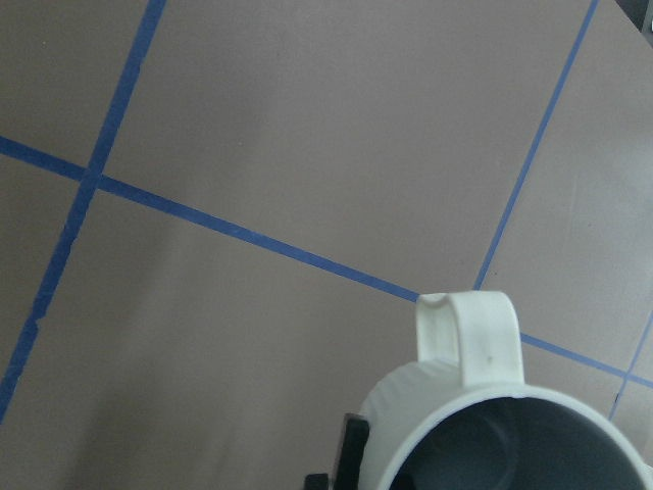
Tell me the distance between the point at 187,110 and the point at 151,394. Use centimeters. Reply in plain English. From the point at 187,110 to the point at 151,394 it is 21.6 cm.
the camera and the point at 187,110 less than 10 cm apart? no
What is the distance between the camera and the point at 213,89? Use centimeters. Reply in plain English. Relative to the camera, the point at 213,89 sits at a depth of 34.4 cm.
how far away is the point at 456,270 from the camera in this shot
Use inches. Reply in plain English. From the lens, the point at 456,270 is about 19.8 in away.
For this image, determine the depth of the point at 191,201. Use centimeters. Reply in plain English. Measured from the camera, the point at 191,201 is 35.2 cm away.
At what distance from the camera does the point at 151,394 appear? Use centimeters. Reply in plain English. In this image, the depth of the point at 151,394 is roughly 36.6 cm.
